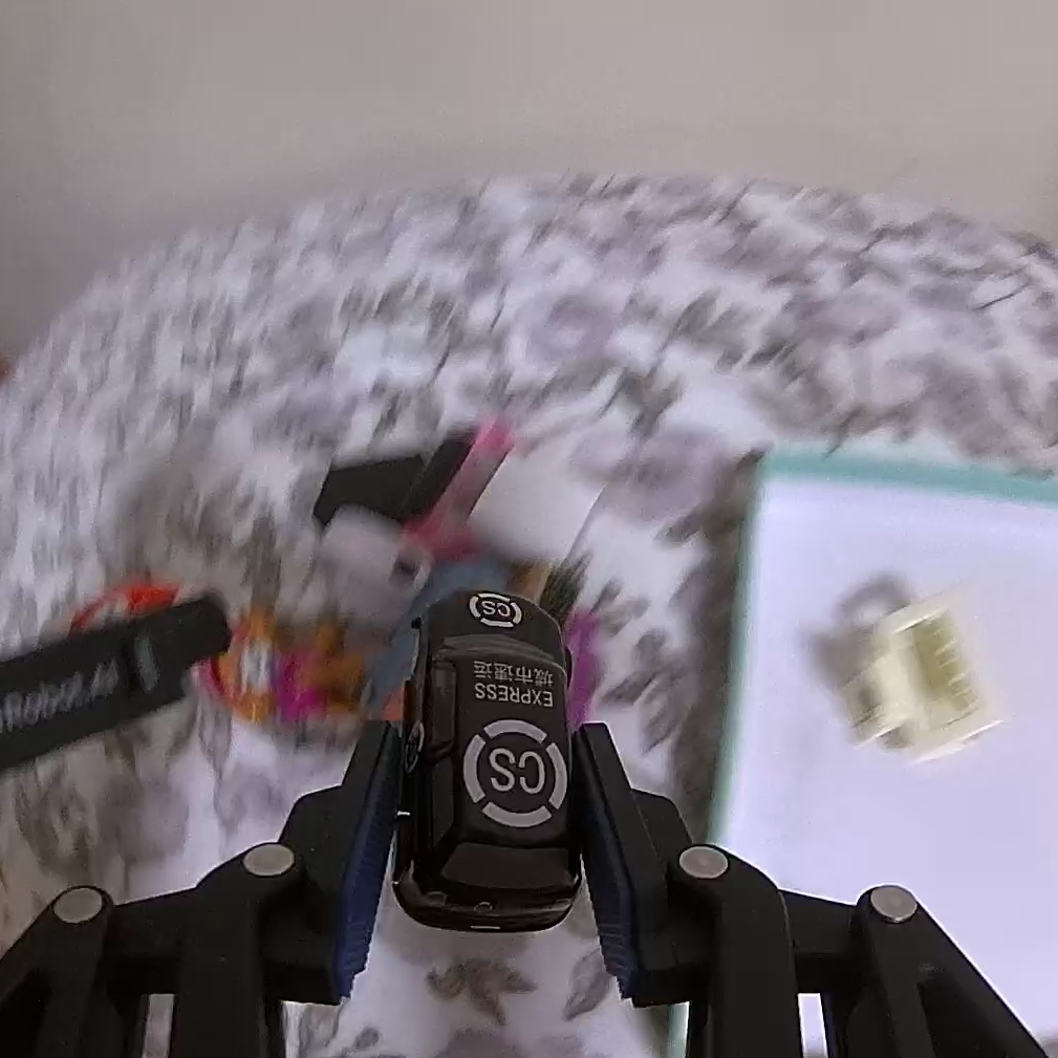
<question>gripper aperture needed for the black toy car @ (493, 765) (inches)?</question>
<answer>1.0 in</answer>
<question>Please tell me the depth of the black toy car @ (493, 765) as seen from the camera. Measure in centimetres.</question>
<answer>10.0 cm</answer>
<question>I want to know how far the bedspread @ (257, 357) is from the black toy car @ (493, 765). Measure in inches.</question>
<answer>15.9 in</answer>
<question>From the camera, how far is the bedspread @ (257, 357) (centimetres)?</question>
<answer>42.4 cm</answer>
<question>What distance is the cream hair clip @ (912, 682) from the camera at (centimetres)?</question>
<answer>17.1 cm</answer>
